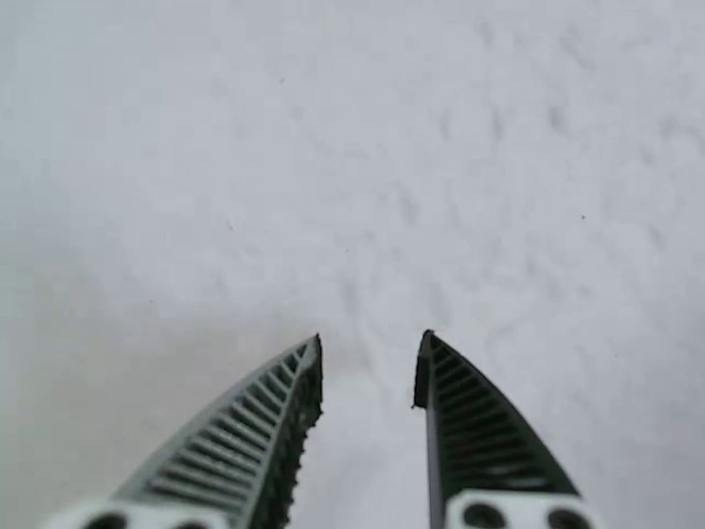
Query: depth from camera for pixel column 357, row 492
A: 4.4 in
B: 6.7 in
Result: B
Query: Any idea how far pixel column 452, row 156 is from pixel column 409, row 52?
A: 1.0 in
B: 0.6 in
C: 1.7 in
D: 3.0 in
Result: C
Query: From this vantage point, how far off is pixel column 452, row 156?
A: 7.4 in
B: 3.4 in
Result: A
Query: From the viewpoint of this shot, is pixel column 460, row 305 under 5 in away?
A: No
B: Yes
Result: A
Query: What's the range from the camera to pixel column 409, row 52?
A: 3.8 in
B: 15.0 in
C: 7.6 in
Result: C
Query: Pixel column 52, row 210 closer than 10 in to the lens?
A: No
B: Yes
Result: B
